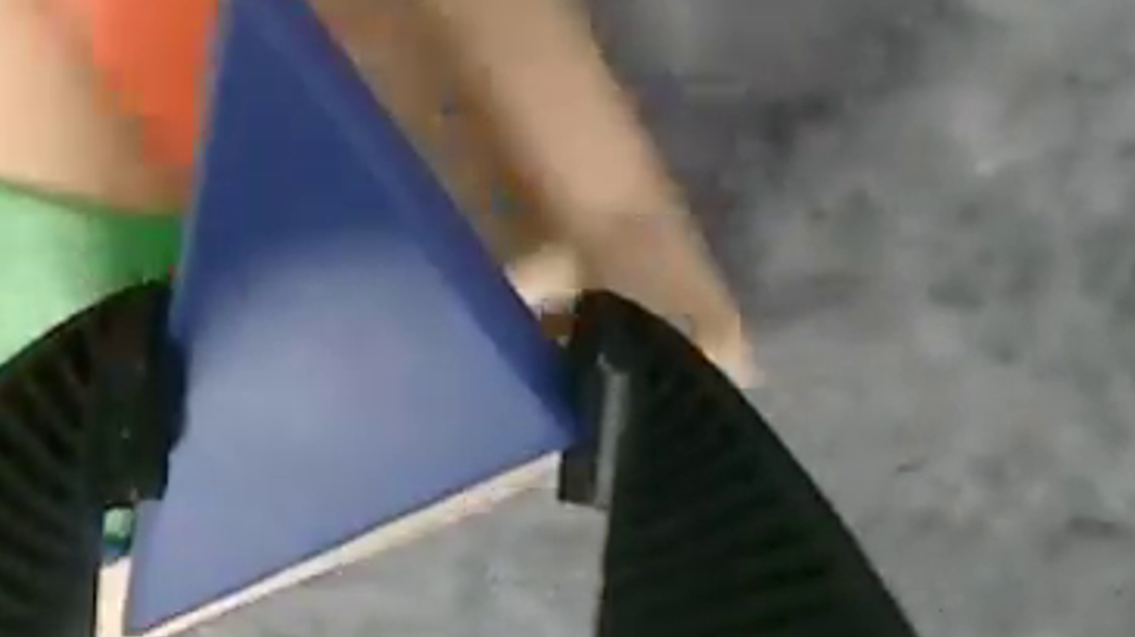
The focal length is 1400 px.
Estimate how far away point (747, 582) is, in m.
0.090
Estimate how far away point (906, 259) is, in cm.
13.1
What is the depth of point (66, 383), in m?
0.107
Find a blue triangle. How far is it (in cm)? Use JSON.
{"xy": [374, 371], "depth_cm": 11.2}
